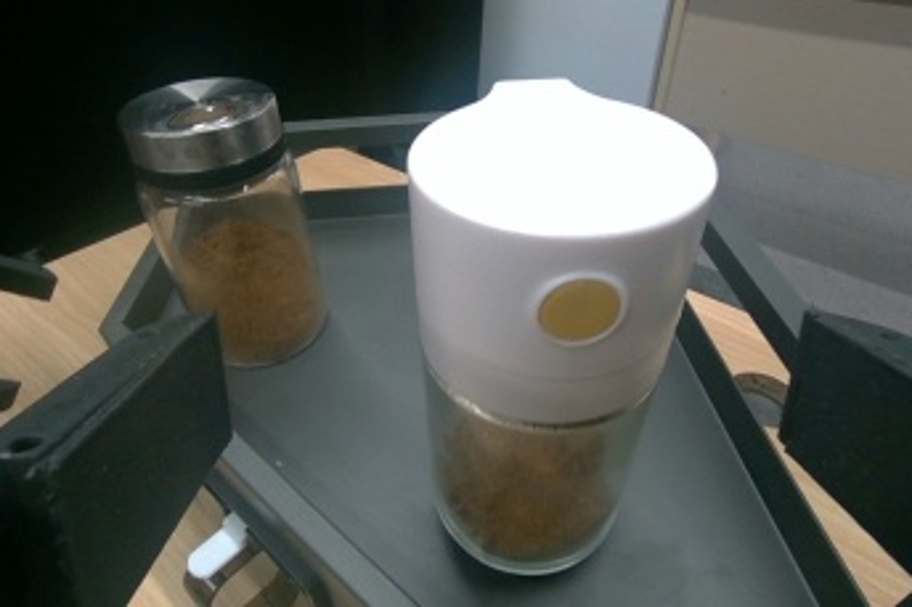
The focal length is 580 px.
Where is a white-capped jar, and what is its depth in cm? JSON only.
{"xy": [552, 316], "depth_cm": 10.3}
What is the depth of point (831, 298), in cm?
145.8
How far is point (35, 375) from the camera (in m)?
0.39
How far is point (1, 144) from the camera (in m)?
0.73
